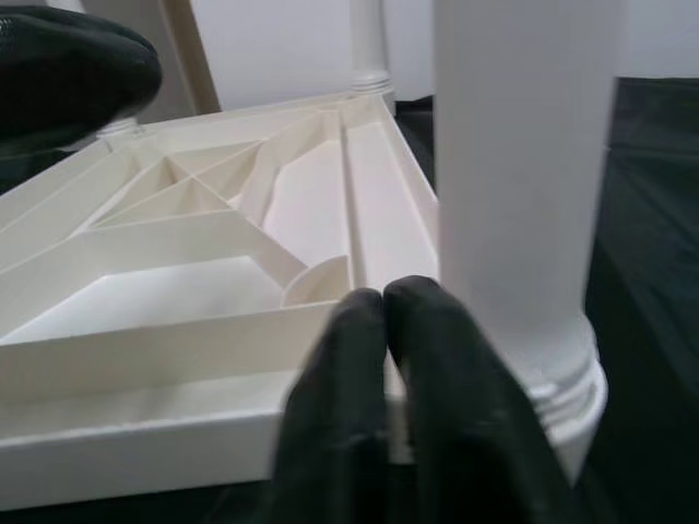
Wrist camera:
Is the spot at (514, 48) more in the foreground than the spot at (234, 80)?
yes
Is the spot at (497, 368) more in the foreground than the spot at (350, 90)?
yes
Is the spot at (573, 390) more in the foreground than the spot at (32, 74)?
no
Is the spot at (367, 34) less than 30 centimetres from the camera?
no
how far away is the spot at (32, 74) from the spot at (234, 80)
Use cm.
52.8
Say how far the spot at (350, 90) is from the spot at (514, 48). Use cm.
47.8
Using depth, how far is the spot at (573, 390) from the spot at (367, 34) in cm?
48.1
